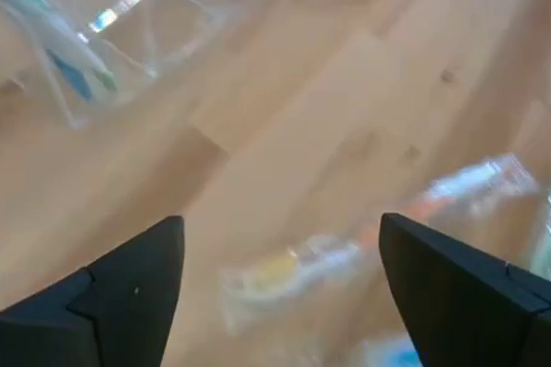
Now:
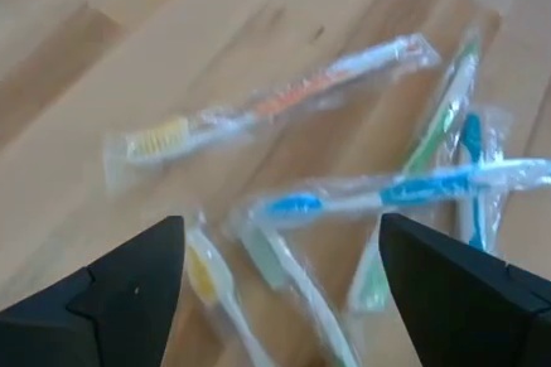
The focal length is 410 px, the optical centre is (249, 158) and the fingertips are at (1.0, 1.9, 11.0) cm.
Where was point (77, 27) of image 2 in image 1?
[185, 151]
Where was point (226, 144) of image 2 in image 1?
[335, 278]
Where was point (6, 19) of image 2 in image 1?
[125, 146]
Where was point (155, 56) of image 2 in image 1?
[259, 182]
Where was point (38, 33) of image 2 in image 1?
[152, 160]
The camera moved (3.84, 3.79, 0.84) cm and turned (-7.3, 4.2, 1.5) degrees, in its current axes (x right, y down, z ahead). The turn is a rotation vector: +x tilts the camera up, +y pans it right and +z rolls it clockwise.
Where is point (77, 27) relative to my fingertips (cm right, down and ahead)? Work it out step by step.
In image 1: (185, 151)
Lens distortion: small
Corrected for the turn = (185, 151) rotated by (7.3, -4.2, -1.5) degrees = (152, 100)
Shift in x = 152 - 77 = 75 px
Pixels from centre = 152 - 249 = -97 px
Depth = (focal length * move right - pixels from centre * move ahead) / shift = (410 * 3.84 - (-97) * 0.84) / 75 = (1574.4 - (-81.48)) / 75 = 1655.88 / 75 = 22.1 cm
Right of the camera = (x - centre x) * depth / focal length = (77 - 249) * 22.1 / 410 = -9.3 cm
Down from the camera = (y - centre y) * depth / focal length = (27 - 158) * 22.1 / 410 = -7.1 cm
Offset = (right, down, depth) - fingertips = (-9.3, -7.1, 22.1) - (1.0, 1.9, 11.0) = (-10.3, -9.0, 11.1) cm
Between the fingers? no
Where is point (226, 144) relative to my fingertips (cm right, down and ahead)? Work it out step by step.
In image 1: (335, 278)
Lens distortion: small
Corrected for the turn = (335, 278) rotated by (7.3, -4.2, -1.5) degrees = (304, 220)
Shift in x = 304 - 226 = 78 px
Pixels from centre = 304 - 249 = 55 px
Depth = (focal length * move right - pixels from centre * move ahead) / shift = (410 * 3.84 - 55 * 0.84) / 78 = (1574.4 - 46.2) / 78 = 1528.2 / 78 = 19.6 cm
Right of the camera = (x - centre x) * depth / focal length = (226 - 249) * 19.6 / 410 = -1.1 cm
Down from the camera = (y - centre y) * depth / focal length = (144 - 158) * 19.6 / 410 = -0.7 cm
Offset = (right, down, depth) - fingertips = (-1.1, -0.7, 19.6) - (1.0, 1.9, 11.0) = (-2.1, -2.6, 8.6) cm
Between the fingers? no
